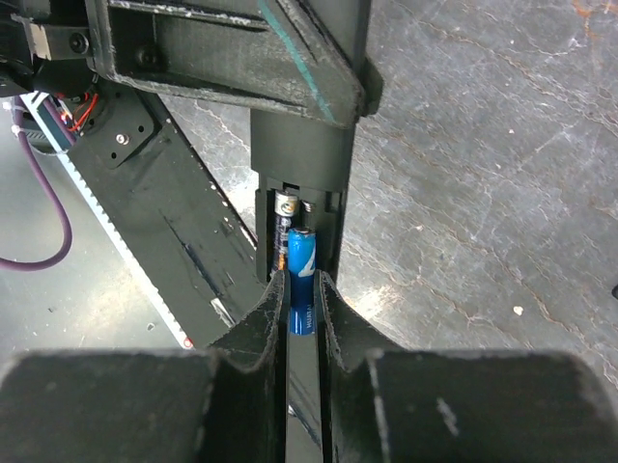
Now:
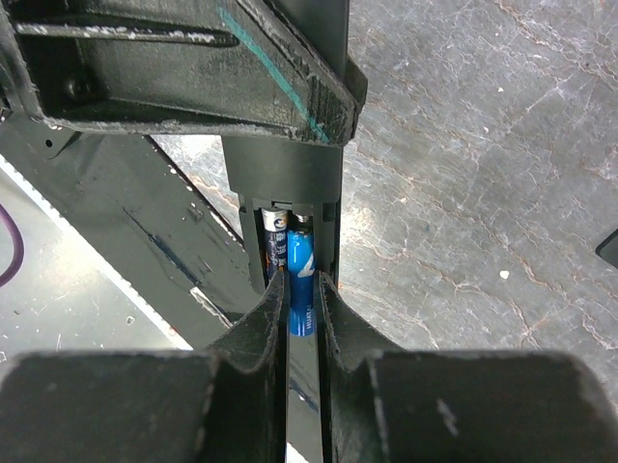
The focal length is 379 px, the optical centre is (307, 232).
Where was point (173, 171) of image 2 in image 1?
[213, 187]
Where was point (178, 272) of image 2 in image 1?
[202, 282]
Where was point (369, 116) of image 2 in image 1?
[391, 148]
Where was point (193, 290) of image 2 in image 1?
[214, 301]
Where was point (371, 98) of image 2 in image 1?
[393, 133]
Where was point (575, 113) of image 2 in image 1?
[582, 156]
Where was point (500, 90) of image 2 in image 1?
[511, 131]
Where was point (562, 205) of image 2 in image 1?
[574, 243]
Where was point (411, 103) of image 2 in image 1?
[430, 139]
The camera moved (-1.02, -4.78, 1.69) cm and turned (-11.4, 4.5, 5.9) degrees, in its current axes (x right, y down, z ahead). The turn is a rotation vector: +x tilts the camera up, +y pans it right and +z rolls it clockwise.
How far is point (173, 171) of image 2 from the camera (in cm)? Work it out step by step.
In image 1: (213, 187)
Lens distortion: small
With the camera's turn undone = (213, 187) rotated by (11.4, -4.5, -5.9) degrees = (167, 118)
Disparity in y = 118 - 171 = -53 px
Pixels from centre = 118 - 232 = -114 px
Depth = (focal length * move down - pixels from centre * move ahead) / disparity = (379 * (-4.78) - (-114) * 1.69) / (-53) = (-1811.62 - (-192.66)) / (-53) = -1618.96 / (-53) = 30.5 cm
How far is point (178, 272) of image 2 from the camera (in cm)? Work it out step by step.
In image 1: (202, 282)
Lens distortion: small
With the camera's turn undone = (202, 282) rotated by (11.4, -4.5, -5.9) degrees = (172, 219)
Disparity in y = 219 - 272 = -53 px
Pixels from centre = 219 - 232 = -13 px
Depth = (focal length * move down - pixels from centre * move ahead) / disparity = (379 * (-4.78) - (-13) * 1.69) / (-53) = (-1811.62 - (-21.97)) / (-53) = -1789.65 / (-53) = 33.8 cm
